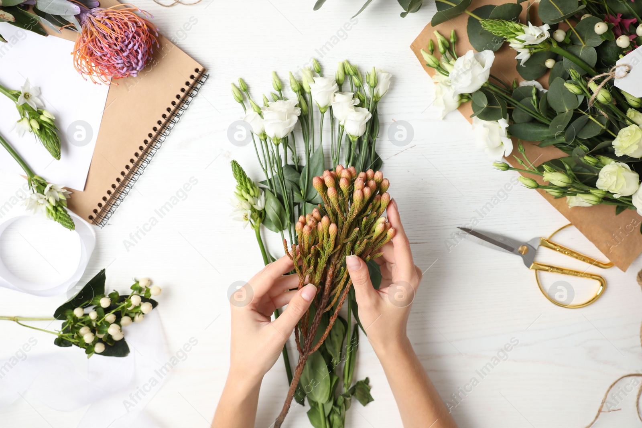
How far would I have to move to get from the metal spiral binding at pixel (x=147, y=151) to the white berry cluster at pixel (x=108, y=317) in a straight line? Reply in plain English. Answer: Just about 7.6 in.
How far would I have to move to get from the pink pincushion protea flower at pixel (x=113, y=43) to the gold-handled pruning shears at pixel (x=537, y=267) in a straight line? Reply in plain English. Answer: Just about 20.2 in.
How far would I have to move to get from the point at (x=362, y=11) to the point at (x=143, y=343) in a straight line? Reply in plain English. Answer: Just about 17.8 in.
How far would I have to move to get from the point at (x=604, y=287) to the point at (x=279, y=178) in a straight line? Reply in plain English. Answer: Just about 15.0 in.
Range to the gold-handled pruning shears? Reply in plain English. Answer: Around 19.6 in.
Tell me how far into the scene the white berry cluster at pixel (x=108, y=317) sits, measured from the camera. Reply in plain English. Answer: Maybe 19.7 in.
